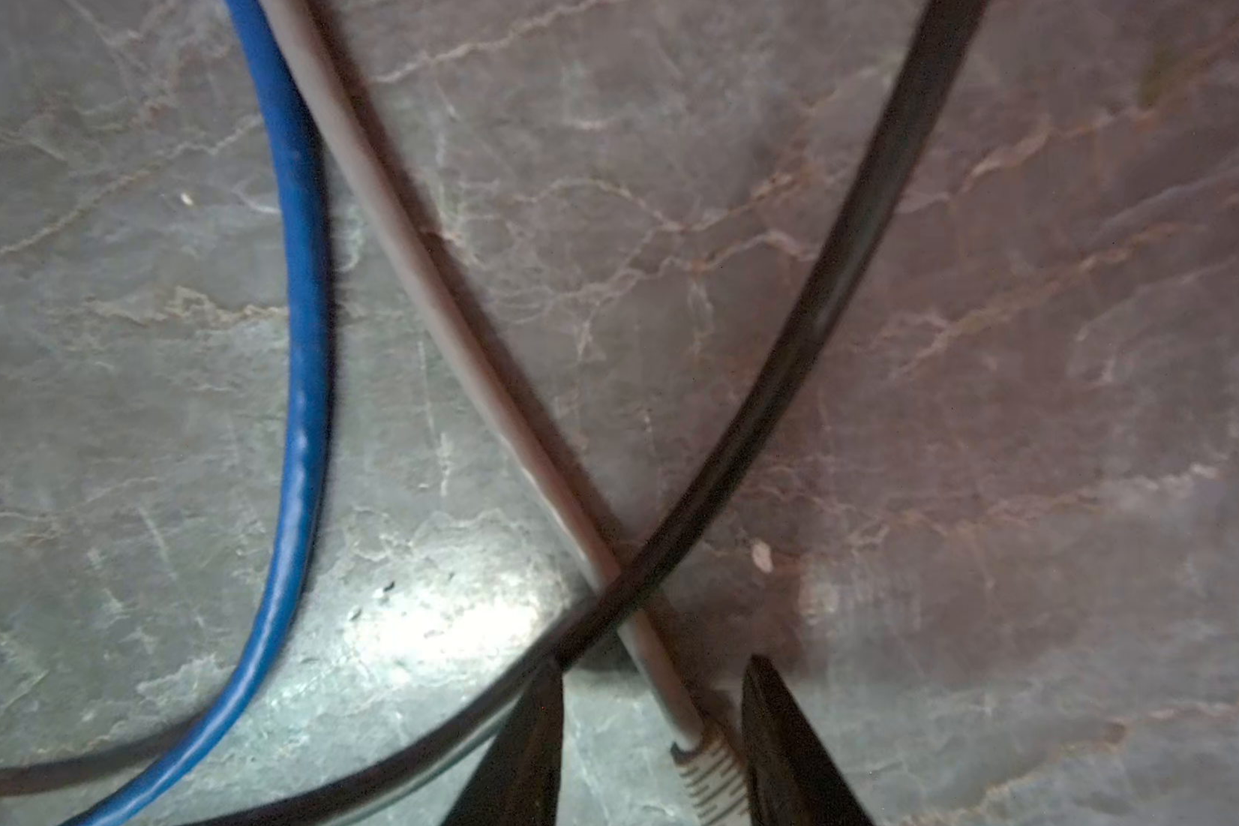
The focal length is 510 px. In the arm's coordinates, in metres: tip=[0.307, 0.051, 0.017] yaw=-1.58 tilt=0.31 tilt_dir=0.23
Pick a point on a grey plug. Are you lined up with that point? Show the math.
Grey plug: at (711, 781)
Spot straight below the gripper: (644, 660)
Offset right in the image: about 0.013 m
Offset up in the image: about -0.023 m
Image right, in the arm's axes = (cos(yaw), sin(yaw)) = (cos(-1.58), sin(-1.58)) = (-0.009, -1.000)
Image up, in the arm's axes = (-sin(yaw), cos(yaw)) = (1.000, -0.009)
Move = offset right * image right + offset up * image up = 0.013 * (-0.009, -1.000) + (-0.023) * (1.000, -0.009) = (-0.023, -0.013) m
Target = tip + move = (0.307, 0.051) + (-0.023, -0.013) = (0.284, 0.038) m
Distance to move = sqrt((-0.023)^2 + (-0.013)^2) = 0.026 m
Lined up (within 0.02 m)? 0.026 >= 0.02, so no
